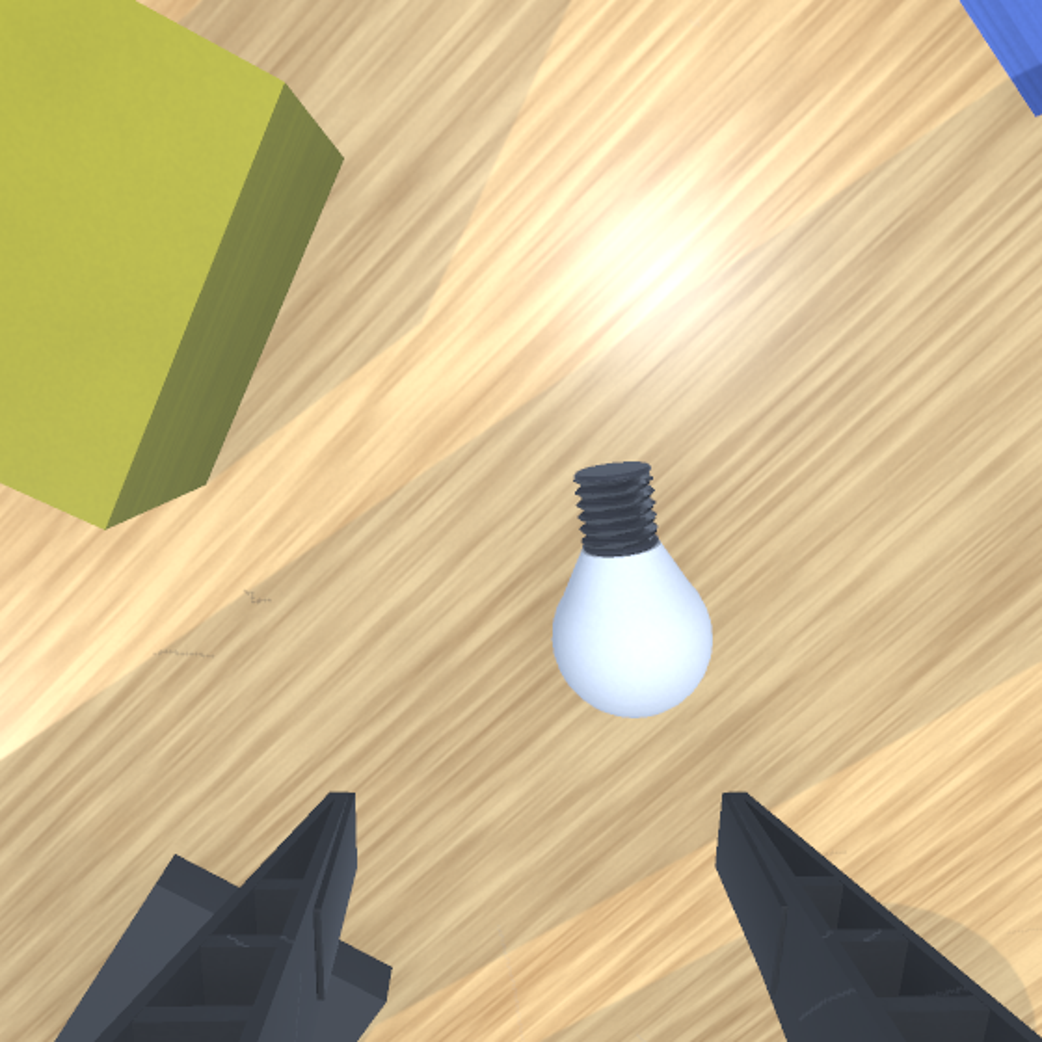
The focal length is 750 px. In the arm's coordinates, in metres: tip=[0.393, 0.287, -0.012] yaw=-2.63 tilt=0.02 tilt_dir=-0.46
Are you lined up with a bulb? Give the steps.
Bulb: pixel (627, 603)
Spot straight below the gripper: (531, 733)
Gap right in the picture ≈ 0.014 m
Gap up in the picture ≈ 0.038 m
Picture right, in the arm's axes = (cos(yaw), sin(yaw)) = (cos(-2.63), sin(-2.63)) = (-0.872, -0.490)
Picture up, in the arm's axes = (-sin(yaw), cos(yaw)) = (0.490, -0.872)
Move = gap right × picture right + gap up × picture up = 0.014 × (-0.872, -0.490) + 0.038 × (0.490, -0.872) = (0.006, -0.040) m
Goal = tip + move = (0.393, 0.287) + (0.006, -0.040) = (0.399, 0.247) m
Distance to move = √(0.006² + (-0.040)²) = 0.040 m
Lined up (within 0.02 m)? 0.040 ≥ 0.02, so no
